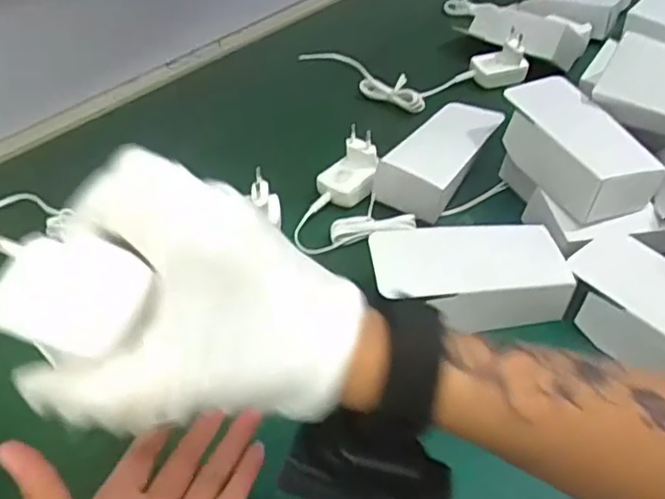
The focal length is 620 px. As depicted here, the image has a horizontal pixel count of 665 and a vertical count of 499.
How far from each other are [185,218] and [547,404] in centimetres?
15.5

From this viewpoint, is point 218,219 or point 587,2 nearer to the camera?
point 218,219

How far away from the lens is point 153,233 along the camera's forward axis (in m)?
0.220

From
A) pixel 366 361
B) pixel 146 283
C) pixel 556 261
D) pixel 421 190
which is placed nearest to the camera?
pixel 146 283

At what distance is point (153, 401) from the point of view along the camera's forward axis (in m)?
0.213

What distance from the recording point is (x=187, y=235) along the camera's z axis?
0.223 meters

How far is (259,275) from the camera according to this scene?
0.225 m

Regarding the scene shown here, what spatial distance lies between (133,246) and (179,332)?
35mm

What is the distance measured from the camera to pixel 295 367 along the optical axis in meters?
0.221

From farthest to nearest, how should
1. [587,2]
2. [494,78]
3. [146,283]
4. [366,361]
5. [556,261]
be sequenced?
[587,2] → [494,78] → [556,261] → [366,361] → [146,283]

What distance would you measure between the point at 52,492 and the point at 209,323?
0.118m

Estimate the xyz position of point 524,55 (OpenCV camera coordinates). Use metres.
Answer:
(0.224, -0.227, 0.730)

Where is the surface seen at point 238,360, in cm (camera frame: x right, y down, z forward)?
(-3.3, 3.9, 21.6)

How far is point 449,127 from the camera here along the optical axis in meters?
0.600

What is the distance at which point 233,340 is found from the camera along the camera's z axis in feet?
0.703

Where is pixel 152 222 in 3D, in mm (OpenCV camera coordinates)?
(-64, -10, 221)

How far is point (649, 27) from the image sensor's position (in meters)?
0.570

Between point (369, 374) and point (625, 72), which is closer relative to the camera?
point (369, 374)

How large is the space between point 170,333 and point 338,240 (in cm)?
33.4

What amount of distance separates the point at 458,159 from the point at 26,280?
16.89 inches

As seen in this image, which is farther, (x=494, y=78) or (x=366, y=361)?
(x=494, y=78)

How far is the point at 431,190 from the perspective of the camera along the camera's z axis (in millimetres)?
529
